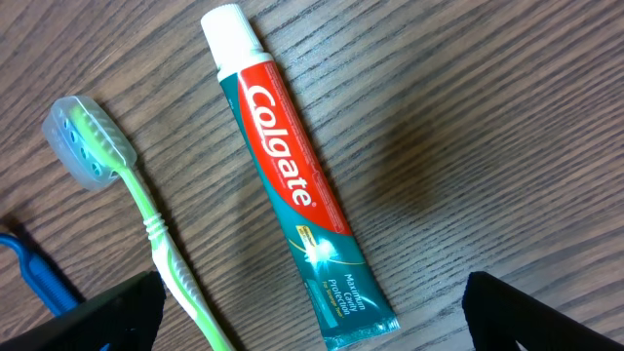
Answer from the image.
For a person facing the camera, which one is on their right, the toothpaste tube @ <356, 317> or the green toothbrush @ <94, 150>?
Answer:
the green toothbrush
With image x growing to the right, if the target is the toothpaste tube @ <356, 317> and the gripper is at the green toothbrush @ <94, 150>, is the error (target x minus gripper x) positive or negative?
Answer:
positive
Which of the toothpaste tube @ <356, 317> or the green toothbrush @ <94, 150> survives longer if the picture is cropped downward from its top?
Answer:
the toothpaste tube
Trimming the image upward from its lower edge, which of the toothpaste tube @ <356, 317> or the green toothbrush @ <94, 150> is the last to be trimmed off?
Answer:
the green toothbrush
